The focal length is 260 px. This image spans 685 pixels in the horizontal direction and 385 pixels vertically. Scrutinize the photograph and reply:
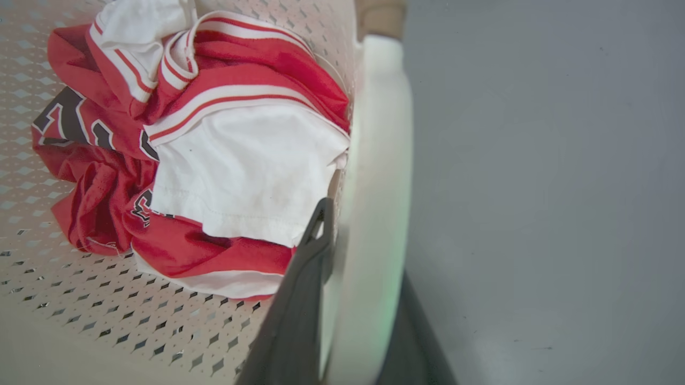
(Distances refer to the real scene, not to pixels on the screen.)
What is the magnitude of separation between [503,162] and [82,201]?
1.208 ft

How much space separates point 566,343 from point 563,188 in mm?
146

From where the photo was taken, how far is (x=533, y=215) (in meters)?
0.235

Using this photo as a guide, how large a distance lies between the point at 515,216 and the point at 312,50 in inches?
8.90

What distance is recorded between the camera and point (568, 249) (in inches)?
9.18

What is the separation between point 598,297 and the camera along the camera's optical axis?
23.3 centimetres

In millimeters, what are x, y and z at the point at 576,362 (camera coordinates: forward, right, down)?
(239, 226, 165)

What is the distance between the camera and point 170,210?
19.8 cm

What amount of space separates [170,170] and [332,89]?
5.42 inches

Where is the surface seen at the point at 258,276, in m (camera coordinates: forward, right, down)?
(0.203, -0.063, 0.066)

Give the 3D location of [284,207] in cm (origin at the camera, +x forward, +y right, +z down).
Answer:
(19.3, -4.1, 1.2)

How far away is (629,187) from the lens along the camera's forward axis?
22.8 centimetres

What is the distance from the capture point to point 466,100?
240mm

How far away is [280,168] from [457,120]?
0.167 meters

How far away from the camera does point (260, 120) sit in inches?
7.39

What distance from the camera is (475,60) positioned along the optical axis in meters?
0.236

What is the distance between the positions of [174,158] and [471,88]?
0.846ft

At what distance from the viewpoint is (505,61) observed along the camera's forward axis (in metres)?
0.233
